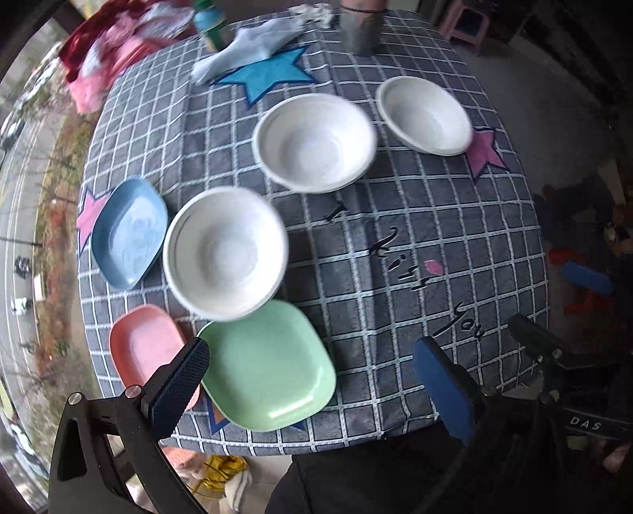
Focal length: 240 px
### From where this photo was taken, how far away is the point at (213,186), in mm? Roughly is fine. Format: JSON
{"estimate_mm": 270}

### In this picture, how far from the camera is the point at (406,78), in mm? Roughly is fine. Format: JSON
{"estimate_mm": 226}

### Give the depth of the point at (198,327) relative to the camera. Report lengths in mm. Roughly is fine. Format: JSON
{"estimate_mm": 258}

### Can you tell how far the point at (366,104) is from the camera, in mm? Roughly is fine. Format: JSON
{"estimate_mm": 270}

